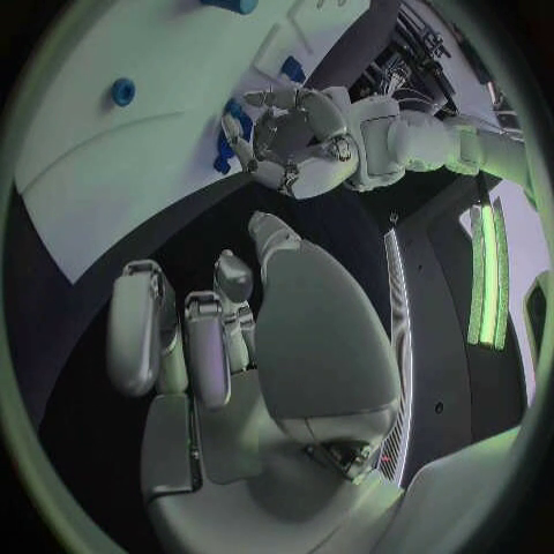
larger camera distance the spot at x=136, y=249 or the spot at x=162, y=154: spot at x=136, y=249
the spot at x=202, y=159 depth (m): 0.18
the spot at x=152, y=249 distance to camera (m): 0.21
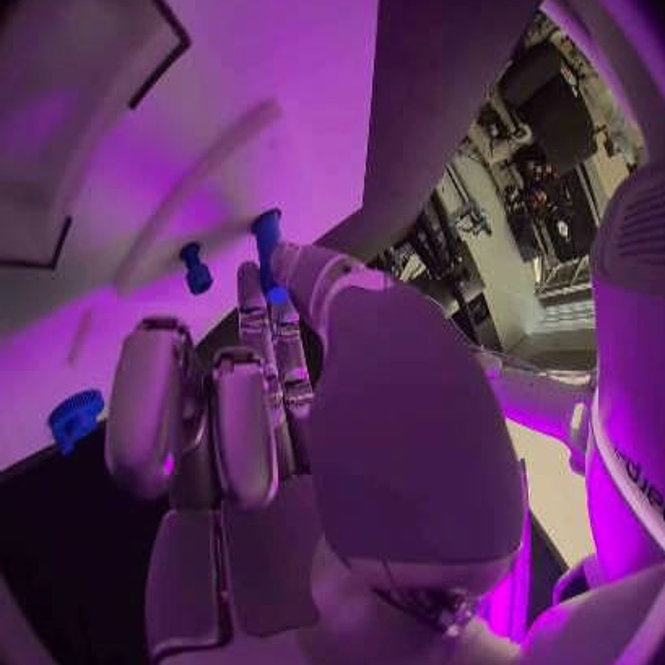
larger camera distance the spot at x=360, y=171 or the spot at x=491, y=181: spot at x=491, y=181
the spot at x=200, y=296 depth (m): 0.16
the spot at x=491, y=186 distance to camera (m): 2.11
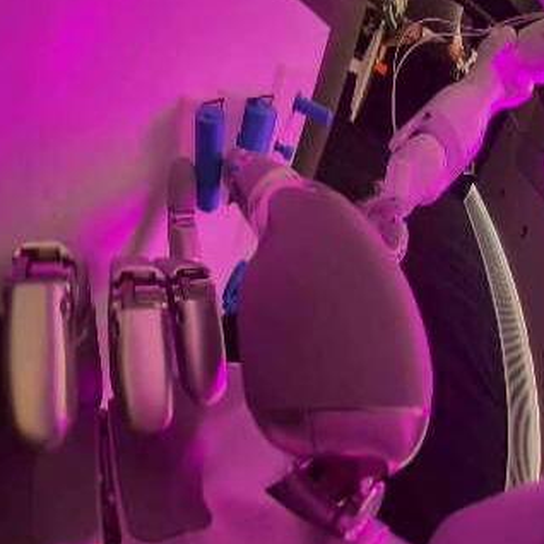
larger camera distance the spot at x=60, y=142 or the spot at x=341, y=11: spot at x=341, y=11
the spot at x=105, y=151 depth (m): 0.07
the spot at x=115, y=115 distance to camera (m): 0.07
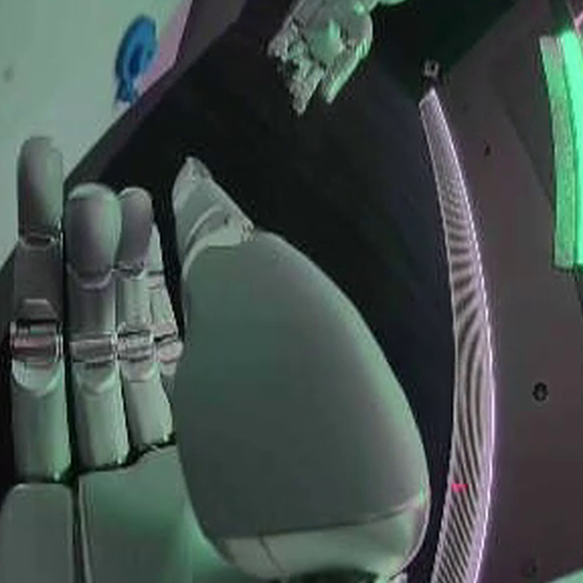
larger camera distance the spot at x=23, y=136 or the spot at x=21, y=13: spot at x=23, y=136
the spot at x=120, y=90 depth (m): 0.23
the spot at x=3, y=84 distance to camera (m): 0.07
